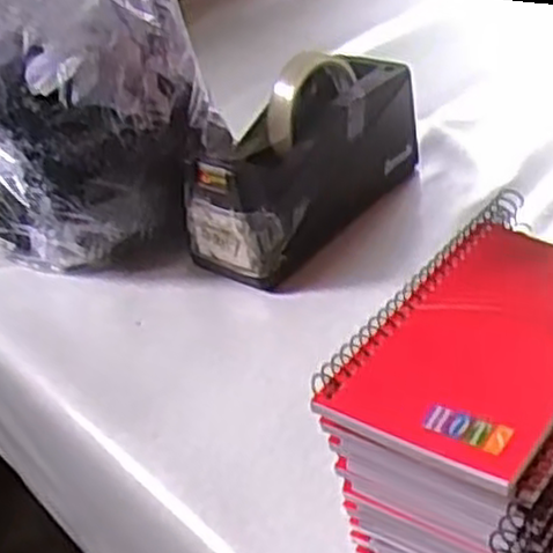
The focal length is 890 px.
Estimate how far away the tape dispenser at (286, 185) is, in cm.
66.7
